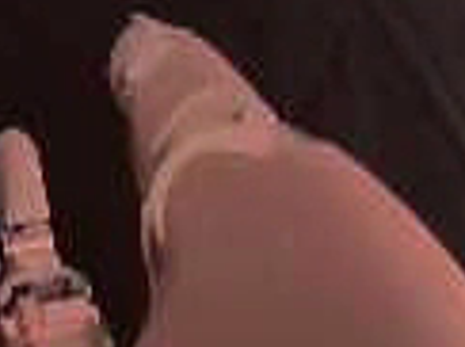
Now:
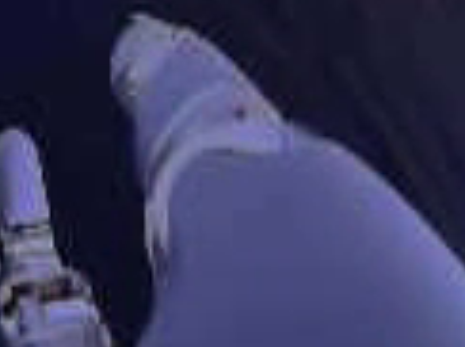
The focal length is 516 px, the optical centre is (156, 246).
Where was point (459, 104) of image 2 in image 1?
out of view
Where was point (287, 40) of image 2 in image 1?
out of view
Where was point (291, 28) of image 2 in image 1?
out of view
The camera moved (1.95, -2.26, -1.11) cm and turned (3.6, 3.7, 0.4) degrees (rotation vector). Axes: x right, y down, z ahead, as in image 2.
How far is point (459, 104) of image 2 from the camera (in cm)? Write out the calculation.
Same point in image 1: out of view, so can't triangulate
Depth ≈ 139.6 cm
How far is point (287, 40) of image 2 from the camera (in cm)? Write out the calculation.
Same point in image 1: out of view, so can't triangulate
Depth ≈ 111.0 cm
